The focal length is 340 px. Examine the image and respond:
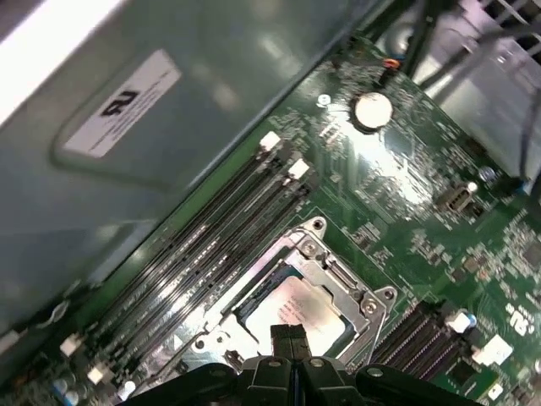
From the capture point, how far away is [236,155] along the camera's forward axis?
0.186 meters

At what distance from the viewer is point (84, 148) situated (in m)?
0.078

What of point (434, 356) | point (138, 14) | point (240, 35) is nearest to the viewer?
point (138, 14)

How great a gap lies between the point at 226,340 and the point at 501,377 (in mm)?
156

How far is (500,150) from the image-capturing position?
20.1 centimetres

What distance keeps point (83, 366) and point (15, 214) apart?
12.7cm

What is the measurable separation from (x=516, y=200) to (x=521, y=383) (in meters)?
0.103

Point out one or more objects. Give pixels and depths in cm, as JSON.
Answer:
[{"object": "coin battery", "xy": [373, 109], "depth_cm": 18.3}, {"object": "cpu", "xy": [305, 309], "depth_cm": 17.9}]

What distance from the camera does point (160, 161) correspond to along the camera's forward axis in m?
0.124

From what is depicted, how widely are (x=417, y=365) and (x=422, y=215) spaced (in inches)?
3.27

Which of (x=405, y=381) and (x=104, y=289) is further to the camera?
(x=104, y=289)

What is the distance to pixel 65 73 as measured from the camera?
5.7cm

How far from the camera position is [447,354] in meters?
0.180

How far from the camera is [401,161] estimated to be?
18.9 cm

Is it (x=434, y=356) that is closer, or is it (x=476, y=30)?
(x=434, y=356)

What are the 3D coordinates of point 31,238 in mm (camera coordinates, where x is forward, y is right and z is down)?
(93, -67, 9)

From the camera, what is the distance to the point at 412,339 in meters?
0.183

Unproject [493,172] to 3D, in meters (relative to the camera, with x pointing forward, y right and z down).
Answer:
(0.187, 0.126, -0.019)
